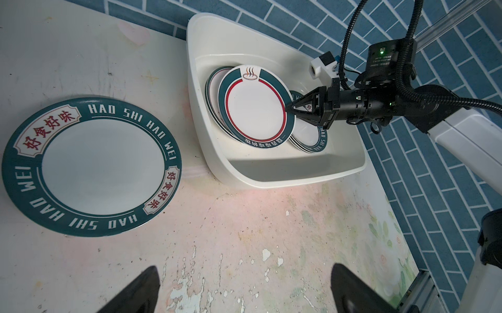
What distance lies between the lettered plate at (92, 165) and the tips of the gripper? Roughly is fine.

25 cm

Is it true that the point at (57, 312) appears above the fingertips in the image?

no

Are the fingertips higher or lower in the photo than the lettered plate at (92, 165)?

lower

